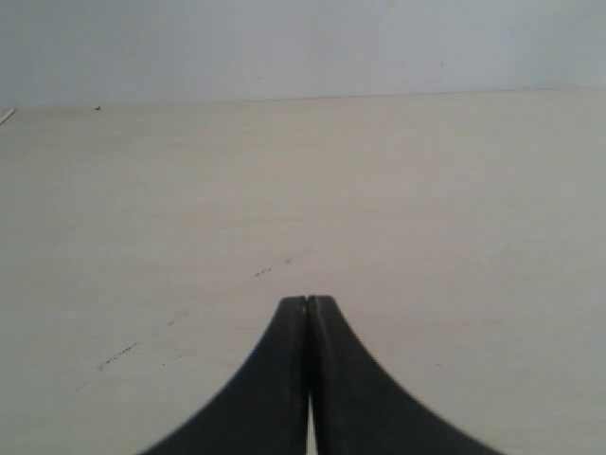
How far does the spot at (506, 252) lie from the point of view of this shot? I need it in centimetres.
The spot at (506, 252) sits about 39.7 cm away.

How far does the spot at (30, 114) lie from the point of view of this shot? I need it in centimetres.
The spot at (30, 114) sits about 65.2 cm away.

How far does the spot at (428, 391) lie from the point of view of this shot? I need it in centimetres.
The spot at (428, 391) sits about 29.4 cm away.

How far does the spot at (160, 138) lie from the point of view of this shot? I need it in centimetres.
The spot at (160, 138) sits about 58.4 cm away.

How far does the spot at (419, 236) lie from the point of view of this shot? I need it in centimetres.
The spot at (419, 236) sits about 41.7 cm away.

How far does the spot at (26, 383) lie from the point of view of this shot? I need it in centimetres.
The spot at (26, 383) sits about 30.8 cm away.

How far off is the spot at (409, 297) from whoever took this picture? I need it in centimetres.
35.8 cm, roughly.

